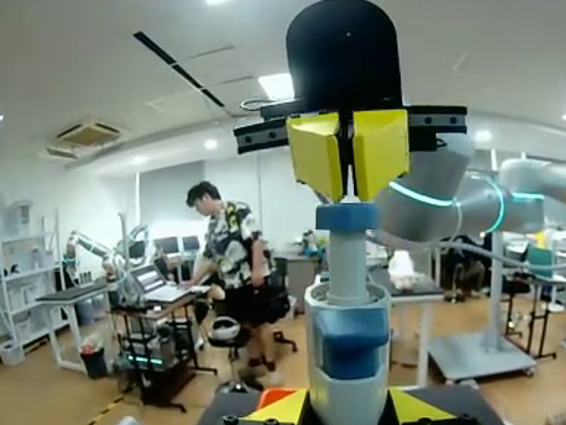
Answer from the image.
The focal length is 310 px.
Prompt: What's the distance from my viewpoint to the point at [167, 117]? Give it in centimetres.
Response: Approx. 366.6 centimetres

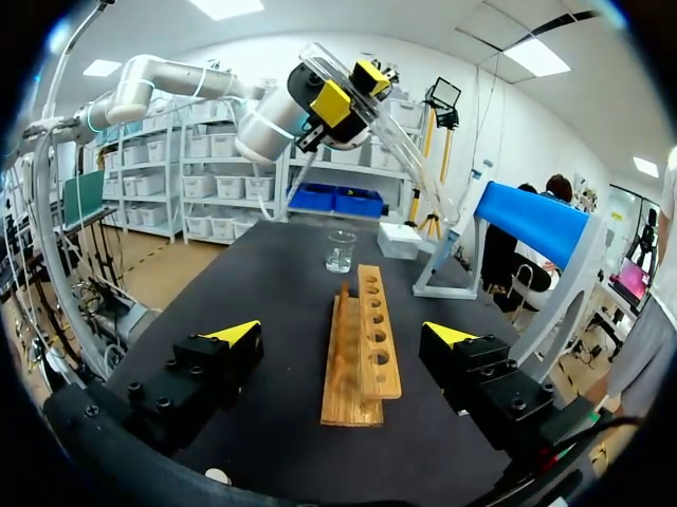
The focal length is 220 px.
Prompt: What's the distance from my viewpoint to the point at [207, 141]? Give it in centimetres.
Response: Approx. 174.5 centimetres

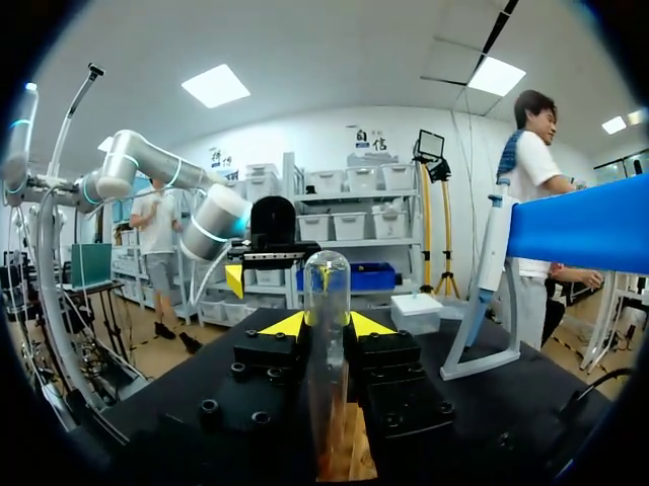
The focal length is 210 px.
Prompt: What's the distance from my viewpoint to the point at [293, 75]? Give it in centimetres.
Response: Approx. 171.2 centimetres

